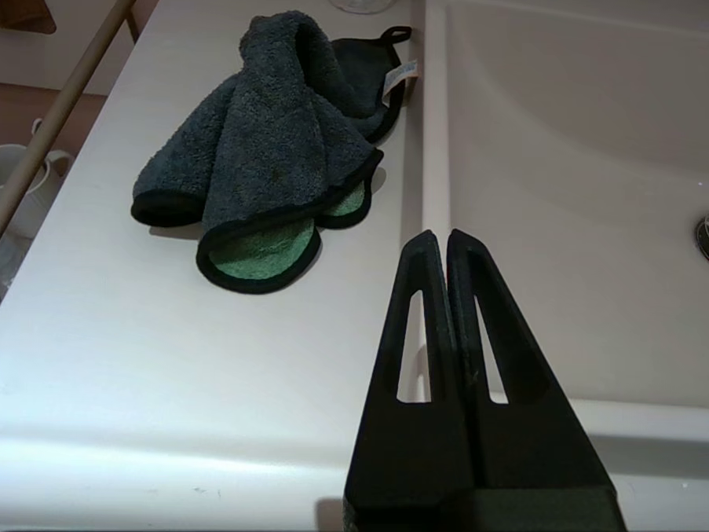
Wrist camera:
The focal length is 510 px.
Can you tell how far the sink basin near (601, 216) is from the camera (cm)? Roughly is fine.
42 cm, roughly.

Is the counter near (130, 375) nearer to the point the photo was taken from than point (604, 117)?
Yes

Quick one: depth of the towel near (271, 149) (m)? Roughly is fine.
Approximately 0.30 m.

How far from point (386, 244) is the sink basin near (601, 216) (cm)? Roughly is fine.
My estimate is 20 cm.

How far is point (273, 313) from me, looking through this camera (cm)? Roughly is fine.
It's roughly 31 cm from the lens.

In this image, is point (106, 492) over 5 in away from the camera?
Yes

